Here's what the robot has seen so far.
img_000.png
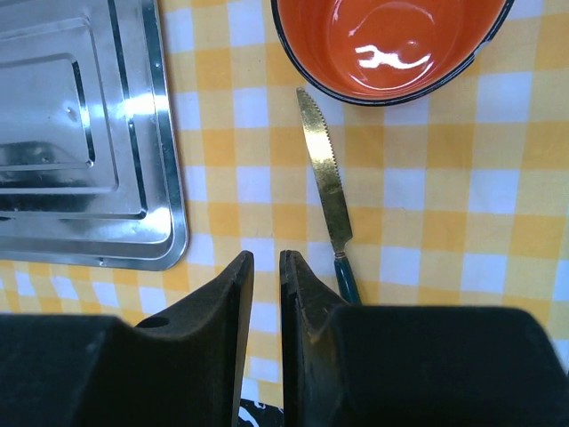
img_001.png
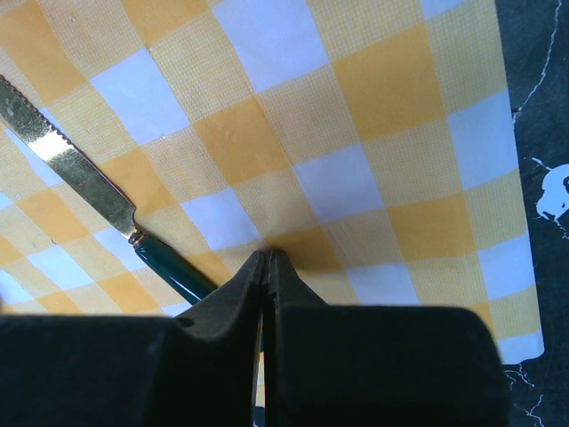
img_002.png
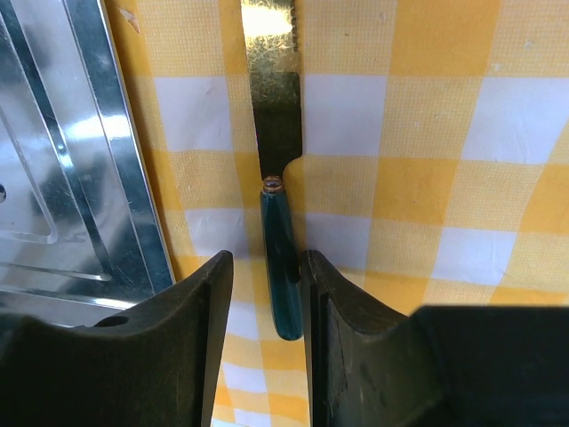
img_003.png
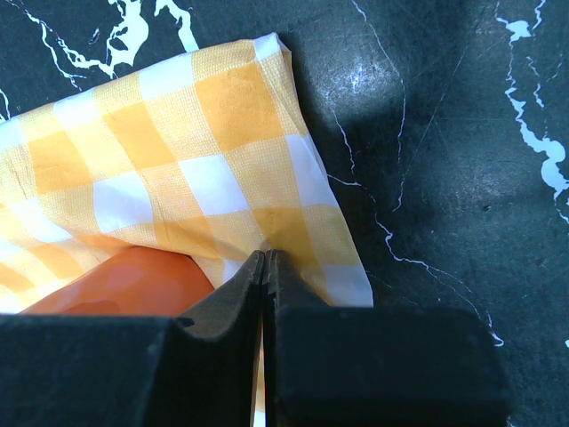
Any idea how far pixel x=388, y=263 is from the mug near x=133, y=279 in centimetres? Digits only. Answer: 10.3
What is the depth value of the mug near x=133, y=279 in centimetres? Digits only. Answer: 14.4
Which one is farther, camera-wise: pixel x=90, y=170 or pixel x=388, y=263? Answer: pixel x=90, y=170
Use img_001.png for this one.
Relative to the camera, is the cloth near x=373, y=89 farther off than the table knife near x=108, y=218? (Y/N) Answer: N.
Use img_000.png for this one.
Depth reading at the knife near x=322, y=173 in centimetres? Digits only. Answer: 23.7
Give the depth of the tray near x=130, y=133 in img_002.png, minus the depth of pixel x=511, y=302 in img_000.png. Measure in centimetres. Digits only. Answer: -9.5
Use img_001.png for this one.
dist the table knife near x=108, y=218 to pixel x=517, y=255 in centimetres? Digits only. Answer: 16.5
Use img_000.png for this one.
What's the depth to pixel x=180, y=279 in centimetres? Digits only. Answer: 29.7
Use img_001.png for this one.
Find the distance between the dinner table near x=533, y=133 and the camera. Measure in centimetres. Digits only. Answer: 10.1
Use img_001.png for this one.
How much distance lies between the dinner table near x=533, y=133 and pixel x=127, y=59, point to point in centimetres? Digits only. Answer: 12.6
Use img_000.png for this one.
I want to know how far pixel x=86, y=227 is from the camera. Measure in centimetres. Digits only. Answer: 31.3
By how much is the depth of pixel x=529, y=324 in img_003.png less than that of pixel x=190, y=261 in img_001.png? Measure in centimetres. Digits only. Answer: 3.1
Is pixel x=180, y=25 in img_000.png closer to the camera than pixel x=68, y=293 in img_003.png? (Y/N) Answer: N.
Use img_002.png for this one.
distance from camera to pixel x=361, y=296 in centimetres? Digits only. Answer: 9.3
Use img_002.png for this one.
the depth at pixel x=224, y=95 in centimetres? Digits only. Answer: 11.6
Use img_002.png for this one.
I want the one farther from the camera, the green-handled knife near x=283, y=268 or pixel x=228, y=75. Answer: green-handled knife near x=283, y=268
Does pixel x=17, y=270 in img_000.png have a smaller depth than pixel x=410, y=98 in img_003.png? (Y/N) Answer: N.
